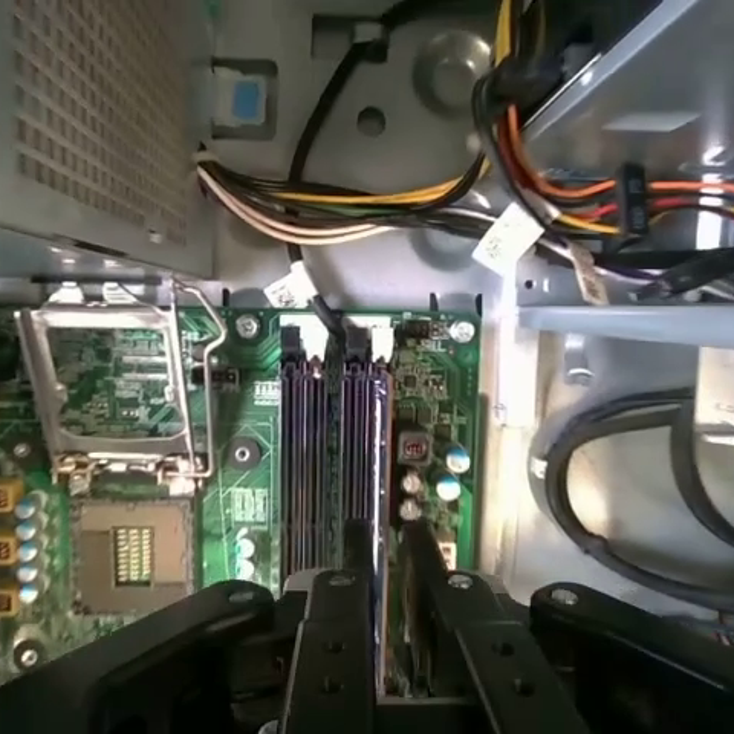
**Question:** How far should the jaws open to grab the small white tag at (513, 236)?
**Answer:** 13 mm

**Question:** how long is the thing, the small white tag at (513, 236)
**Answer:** 19 mm

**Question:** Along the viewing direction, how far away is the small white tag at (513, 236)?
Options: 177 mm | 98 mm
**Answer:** 177 mm

